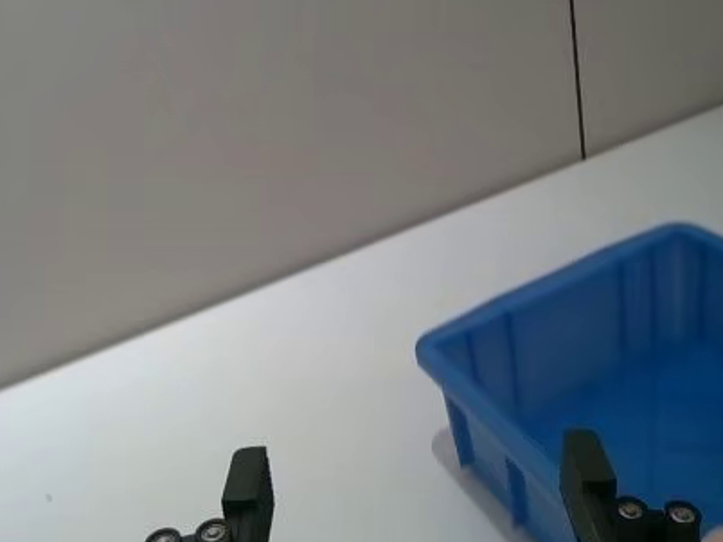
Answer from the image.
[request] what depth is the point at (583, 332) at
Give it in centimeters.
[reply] Close to 38.6 centimeters.
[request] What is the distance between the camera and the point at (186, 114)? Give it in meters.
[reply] Close to 0.503 meters.
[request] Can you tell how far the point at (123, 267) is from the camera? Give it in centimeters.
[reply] 53.0 centimeters, roughly.
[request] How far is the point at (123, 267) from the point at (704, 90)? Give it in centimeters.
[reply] Roughly 57.6 centimeters in a straight line.
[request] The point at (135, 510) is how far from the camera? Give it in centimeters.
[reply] About 39.4 centimeters from the camera.
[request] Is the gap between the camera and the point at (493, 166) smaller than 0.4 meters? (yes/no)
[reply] No
